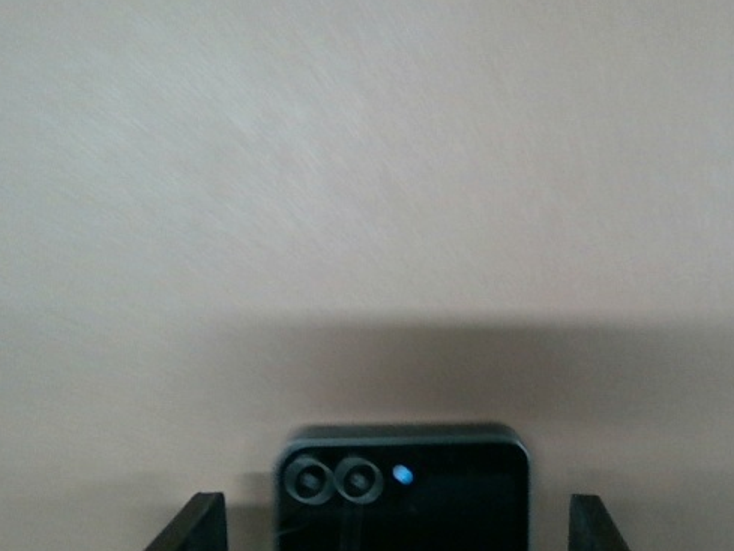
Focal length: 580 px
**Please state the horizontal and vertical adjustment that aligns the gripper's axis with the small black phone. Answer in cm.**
right by 0.1 and down by 0.3

